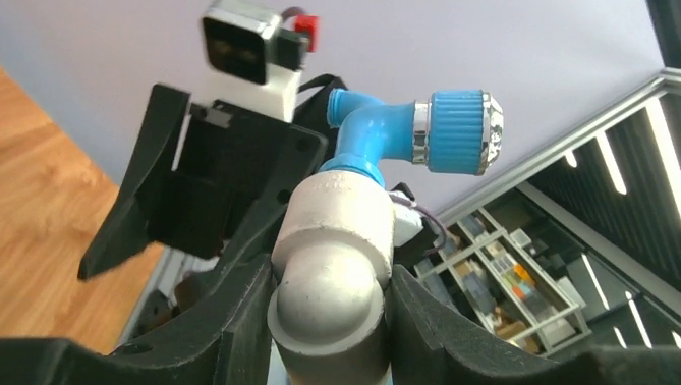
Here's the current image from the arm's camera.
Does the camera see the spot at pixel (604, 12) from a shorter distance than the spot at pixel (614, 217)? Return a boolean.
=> True
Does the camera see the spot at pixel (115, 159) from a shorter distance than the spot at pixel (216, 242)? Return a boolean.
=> False
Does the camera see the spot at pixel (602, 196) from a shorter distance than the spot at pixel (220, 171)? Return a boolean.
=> False
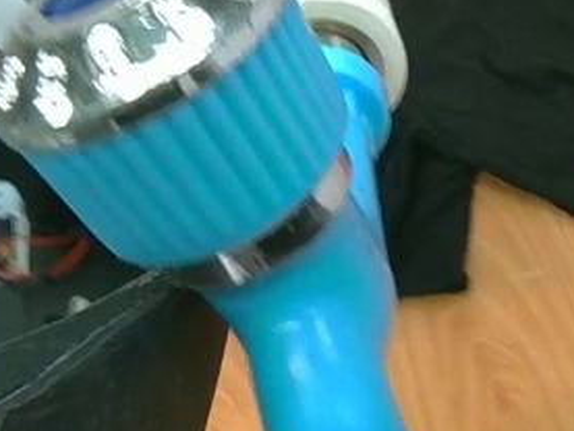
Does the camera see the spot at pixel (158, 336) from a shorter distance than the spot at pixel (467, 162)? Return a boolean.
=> True
